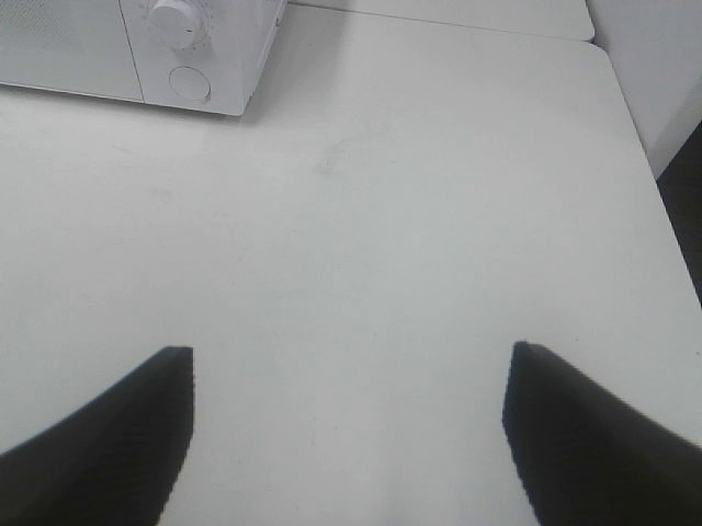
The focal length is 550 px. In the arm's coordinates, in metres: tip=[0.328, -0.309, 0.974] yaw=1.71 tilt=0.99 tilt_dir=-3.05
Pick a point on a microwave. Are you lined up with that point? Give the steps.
Microwave: pixel (166, 56)
Going straight down, the gripper lands: below the picture
Error right in the picture ≈ -0.138 m
Error up in the picture ≈ 0.359 m
Picture right, in the arm's axes = (cos(yaw), sin(yaw)) = (cos(1.71), sin(1.71)) = (-0.139, 0.990)
Picture up, in the arm's axes = (-sin(yaw), cos(yaw)) = (-0.990, -0.139)
Move = error right × picture right + error up × picture up = -0.138 × (-0.139, 0.990) + 0.359 × (-0.990, -0.139) = (-0.336, -0.187) m
New position = tip + move = (0.328, -0.309) + (-0.336, -0.187) = (-0.008, -0.496) m
Length of the move = √((-0.336)² + (-0.187)²) = 0.385 m
Lined up (within 0.02 m)? 0.385 ≥ 0.02, so no
